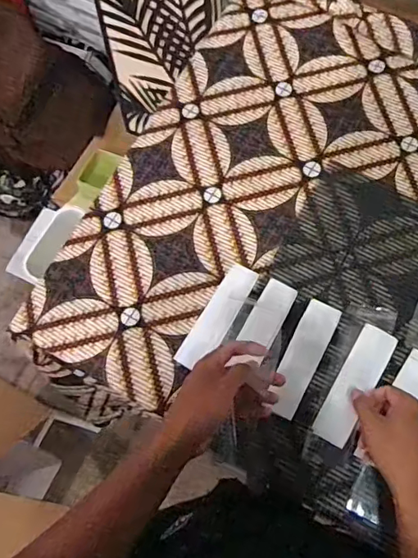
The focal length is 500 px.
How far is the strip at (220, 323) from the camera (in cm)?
68.1
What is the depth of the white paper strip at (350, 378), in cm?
63.9
